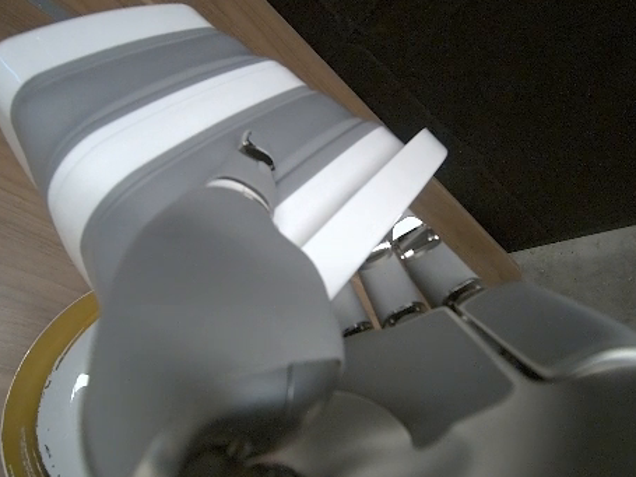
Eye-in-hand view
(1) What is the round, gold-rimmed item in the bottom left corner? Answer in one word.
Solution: Plate
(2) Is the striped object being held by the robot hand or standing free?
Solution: It is gripped by the robot hand.
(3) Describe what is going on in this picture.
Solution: A grey robotic hand with shiny metal joints is gripping a grey and white striped cup with a handle. Beneath it is a wooden surface, with part of a gold-rimmed plate showing. Beyond the wood there is a dark area and a patch of grey floor.
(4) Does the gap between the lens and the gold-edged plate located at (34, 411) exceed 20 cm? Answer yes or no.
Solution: yes
